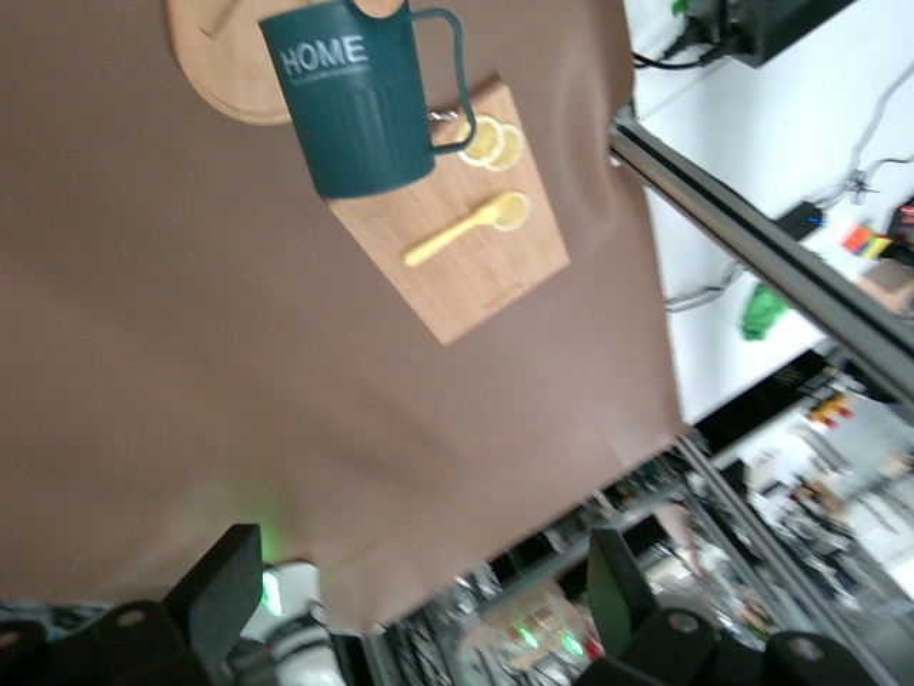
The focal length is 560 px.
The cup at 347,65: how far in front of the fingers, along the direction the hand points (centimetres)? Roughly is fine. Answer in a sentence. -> Counting only the direction the gripper points, the cup at 347,65 is ahead of the jaw tips by 13 centimetres.
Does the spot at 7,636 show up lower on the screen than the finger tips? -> Yes.
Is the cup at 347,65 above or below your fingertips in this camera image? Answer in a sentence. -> The cup at 347,65 appears above the fingertips in the camera image.
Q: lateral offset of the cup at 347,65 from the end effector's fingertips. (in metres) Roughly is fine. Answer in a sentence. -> The lateral move that lines the hand up with the cup at 347,65 is 0.05 metres to the left.
